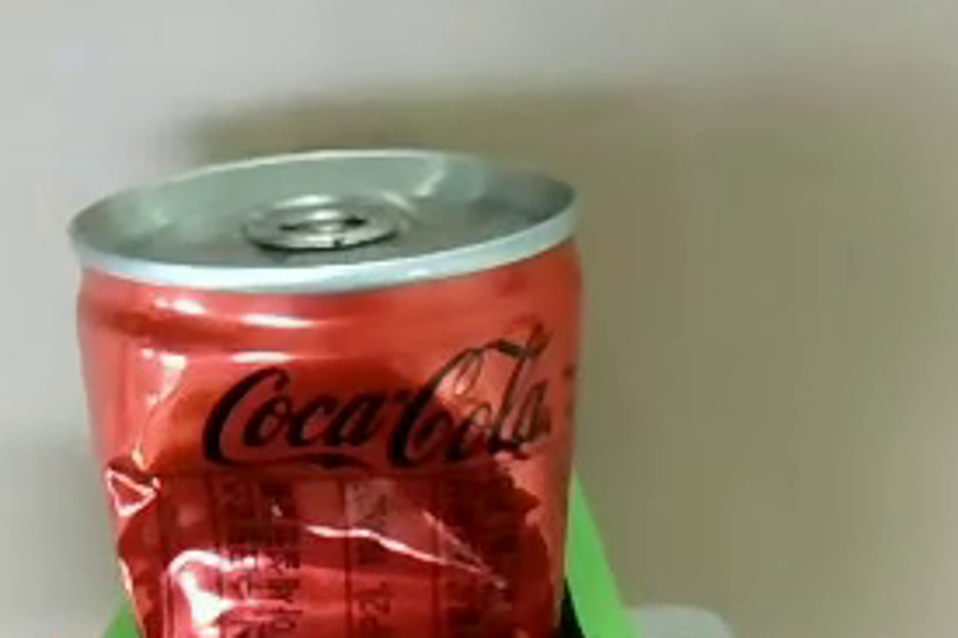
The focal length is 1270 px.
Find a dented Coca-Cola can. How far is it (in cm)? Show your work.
Location: (322, 556)
Endpoints: (123, 577), (565, 550)
Size in pixels = √((565 − 123)² + (577 − 550)²) = 443 px
Actual size ≈ 4.2 cm
Depth = focal length × actual size / size in pixels = 1270 × 4.2 / 443 = 12.0 cm
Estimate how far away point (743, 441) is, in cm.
15.2
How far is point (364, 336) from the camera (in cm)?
10.6
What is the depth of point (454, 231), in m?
0.11
